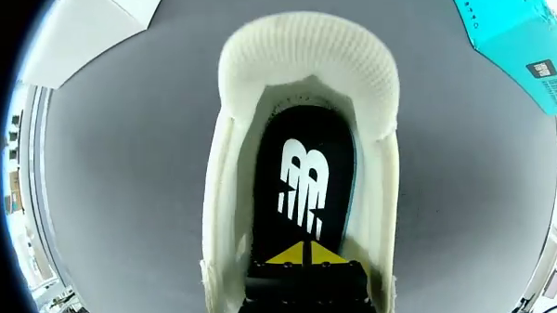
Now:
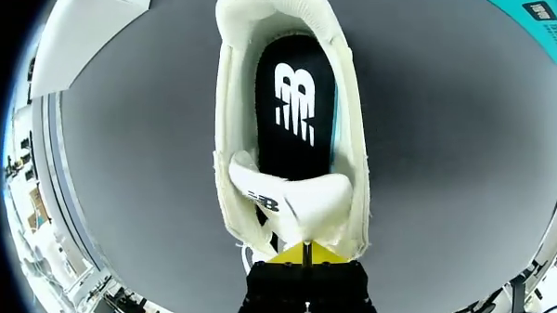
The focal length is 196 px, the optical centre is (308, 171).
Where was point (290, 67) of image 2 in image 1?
[302, 145]
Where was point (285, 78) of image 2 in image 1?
[294, 158]
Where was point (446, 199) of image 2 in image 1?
[441, 273]
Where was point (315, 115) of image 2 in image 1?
[325, 207]
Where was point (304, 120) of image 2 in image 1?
[311, 210]
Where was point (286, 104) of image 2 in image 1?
[292, 190]
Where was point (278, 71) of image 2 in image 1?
[286, 149]
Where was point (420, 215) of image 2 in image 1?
[414, 291]
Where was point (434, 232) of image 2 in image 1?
[427, 303]
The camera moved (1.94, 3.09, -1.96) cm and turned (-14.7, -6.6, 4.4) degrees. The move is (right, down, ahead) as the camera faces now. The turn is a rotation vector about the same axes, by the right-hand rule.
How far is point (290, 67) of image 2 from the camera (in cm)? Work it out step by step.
In image 1: (302, 145)
Lens distortion: too large to triangulate
Depth ≈ 12.0 cm
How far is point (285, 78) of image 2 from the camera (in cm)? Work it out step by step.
In image 1: (294, 158)
Lens distortion: too large to triangulate
Depth ≈ 12.4 cm
